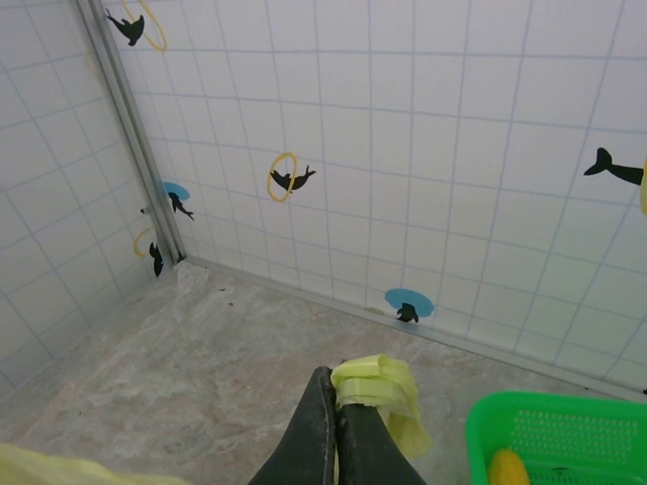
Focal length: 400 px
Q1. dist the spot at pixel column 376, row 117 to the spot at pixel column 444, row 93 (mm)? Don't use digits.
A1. Ninety-nine millimetres

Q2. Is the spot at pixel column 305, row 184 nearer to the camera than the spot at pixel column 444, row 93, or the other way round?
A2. The spot at pixel column 444, row 93

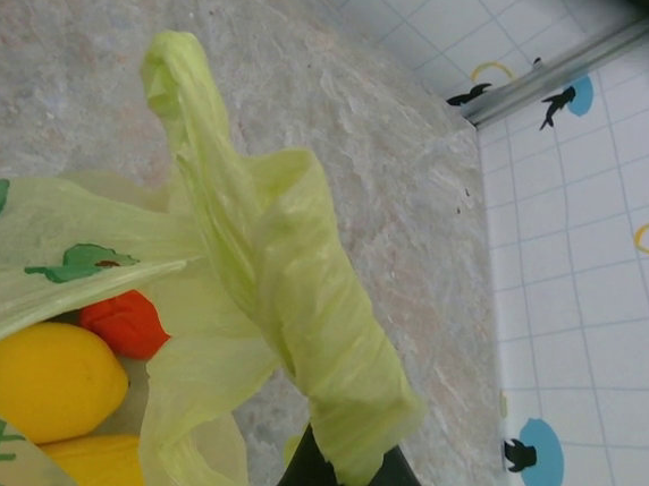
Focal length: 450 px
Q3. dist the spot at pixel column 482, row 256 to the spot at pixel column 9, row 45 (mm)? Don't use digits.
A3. Five hundred ninety-five millimetres

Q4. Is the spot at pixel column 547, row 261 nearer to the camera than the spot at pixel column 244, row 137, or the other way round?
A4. The spot at pixel column 244, row 137

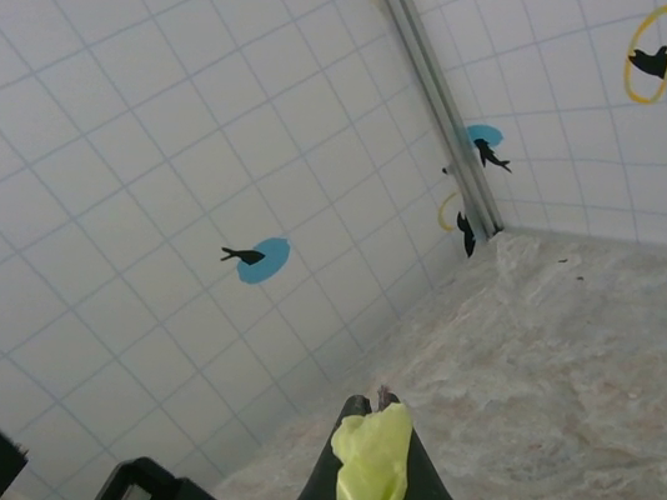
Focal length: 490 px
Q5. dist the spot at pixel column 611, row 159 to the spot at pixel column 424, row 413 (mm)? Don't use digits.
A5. Four hundred three millimetres

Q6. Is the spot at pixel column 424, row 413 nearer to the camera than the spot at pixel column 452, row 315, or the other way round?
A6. The spot at pixel column 424, row 413

